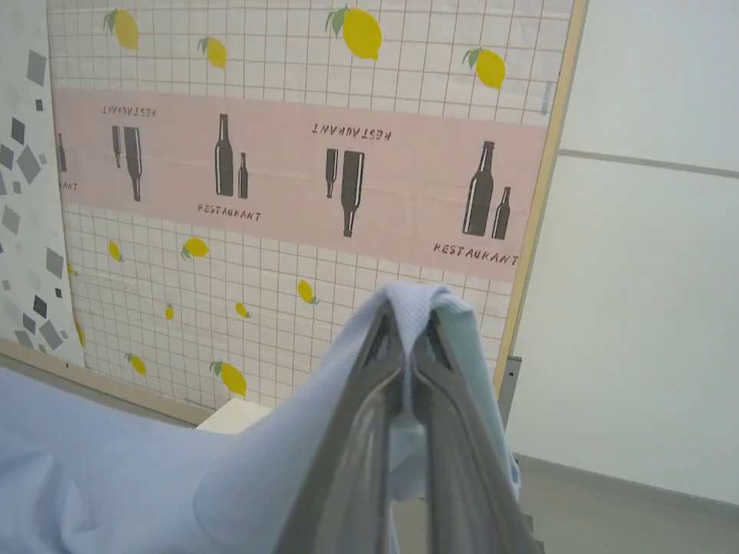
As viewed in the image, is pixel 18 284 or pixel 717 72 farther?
pixel 18 284

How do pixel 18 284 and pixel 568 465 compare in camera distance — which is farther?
pixel 18 284

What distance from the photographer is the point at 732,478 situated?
2.874ft

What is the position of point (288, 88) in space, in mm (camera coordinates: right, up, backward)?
(-170, 401, -809)

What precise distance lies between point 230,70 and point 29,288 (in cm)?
99.8

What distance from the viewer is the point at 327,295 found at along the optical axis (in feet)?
2.959

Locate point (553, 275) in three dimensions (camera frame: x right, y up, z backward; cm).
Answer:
(45.2, 0.5, -90.1)

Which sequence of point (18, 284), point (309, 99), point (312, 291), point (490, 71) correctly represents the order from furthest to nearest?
point (18, 284), point (312, 291), point (309, 99), point (490, 71)

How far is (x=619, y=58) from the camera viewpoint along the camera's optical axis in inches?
29.57

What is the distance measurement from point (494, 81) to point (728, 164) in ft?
1.783

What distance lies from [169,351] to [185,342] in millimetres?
71

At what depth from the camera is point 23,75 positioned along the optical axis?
3.363ft

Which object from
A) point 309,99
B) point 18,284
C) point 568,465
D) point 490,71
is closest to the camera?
point 490,71

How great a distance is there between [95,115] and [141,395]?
0.810 m

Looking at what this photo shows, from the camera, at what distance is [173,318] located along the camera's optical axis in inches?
42.32

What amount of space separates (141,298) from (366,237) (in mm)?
697

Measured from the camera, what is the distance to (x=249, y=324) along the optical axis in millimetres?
996

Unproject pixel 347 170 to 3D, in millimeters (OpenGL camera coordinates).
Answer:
(-44, 227, -811)

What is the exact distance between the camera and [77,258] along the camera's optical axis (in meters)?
1.135

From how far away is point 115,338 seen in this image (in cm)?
117.1

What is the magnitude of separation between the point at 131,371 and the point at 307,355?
619mm

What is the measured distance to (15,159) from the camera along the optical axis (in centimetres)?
111.1

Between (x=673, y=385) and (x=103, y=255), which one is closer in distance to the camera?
(x=673, y=385)
